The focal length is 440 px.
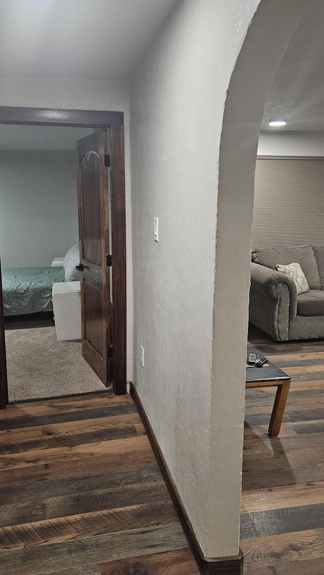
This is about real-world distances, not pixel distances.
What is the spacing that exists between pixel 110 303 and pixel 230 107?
2.16 meters

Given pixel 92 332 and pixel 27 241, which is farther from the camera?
pixel 27 241

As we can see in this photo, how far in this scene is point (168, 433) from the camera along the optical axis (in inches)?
89.3

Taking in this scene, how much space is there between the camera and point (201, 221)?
1618mm

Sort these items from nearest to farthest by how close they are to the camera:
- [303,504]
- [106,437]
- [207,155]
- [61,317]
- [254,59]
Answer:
[254,59] → [207,155] → [303,504] → [106,437] → [61,317]

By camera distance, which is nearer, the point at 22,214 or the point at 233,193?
the point at 233,193

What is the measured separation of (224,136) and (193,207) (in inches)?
14.0

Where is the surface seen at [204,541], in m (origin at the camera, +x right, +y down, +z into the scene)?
(0.16, 0.98, 1.73)

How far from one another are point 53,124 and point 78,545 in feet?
8.15

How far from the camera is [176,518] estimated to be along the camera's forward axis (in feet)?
6.71

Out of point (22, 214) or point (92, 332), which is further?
point (22, 214)

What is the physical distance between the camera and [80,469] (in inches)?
94.9

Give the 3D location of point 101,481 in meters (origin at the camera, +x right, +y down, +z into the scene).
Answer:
(-0.32, 1.01, 2.31)

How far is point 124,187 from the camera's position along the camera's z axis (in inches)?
121

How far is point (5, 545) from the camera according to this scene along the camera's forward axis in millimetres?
1877

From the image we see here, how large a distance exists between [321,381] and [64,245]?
15.8 ft

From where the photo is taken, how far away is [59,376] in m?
3.65

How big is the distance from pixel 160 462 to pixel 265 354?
2.17 metres

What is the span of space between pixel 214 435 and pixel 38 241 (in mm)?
5979

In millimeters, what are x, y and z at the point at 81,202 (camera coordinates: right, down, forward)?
(-688, -734, 3719)

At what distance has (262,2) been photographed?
1.12 meters

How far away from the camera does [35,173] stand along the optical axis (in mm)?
6788

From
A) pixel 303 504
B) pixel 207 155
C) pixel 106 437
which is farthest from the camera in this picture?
pixel 106 437
